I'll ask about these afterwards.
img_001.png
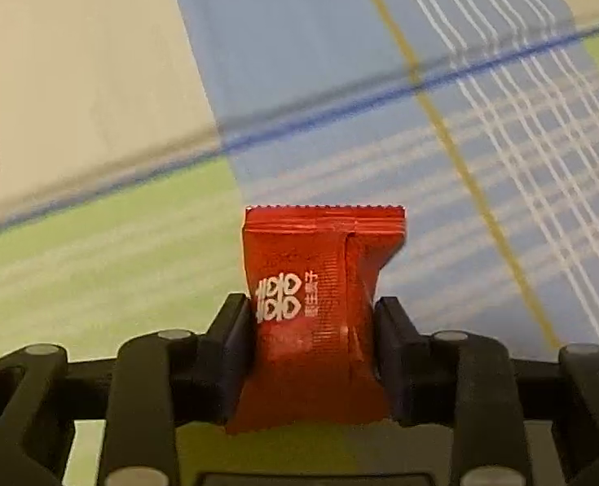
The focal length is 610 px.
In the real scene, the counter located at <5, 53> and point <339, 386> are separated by 166 mm, point to point.
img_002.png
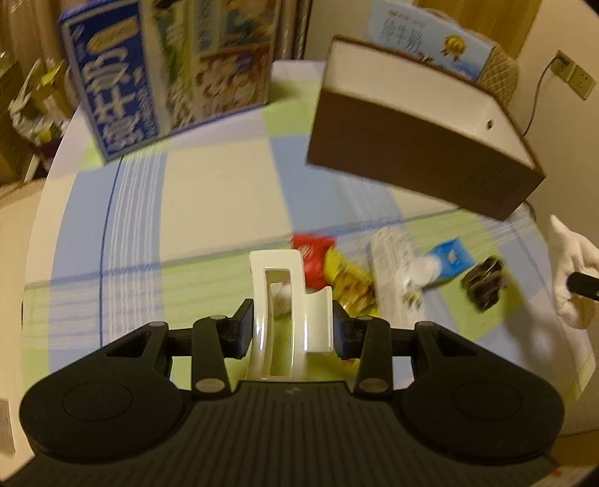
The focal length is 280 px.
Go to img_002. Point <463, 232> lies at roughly 346 mm from the camera.
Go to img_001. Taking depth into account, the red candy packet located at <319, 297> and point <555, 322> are 80 mm apart.
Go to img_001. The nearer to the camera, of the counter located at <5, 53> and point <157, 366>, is point <157, 366>.
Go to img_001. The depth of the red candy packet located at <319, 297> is 150 mm.
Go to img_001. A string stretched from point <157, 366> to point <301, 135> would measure 116 mm.
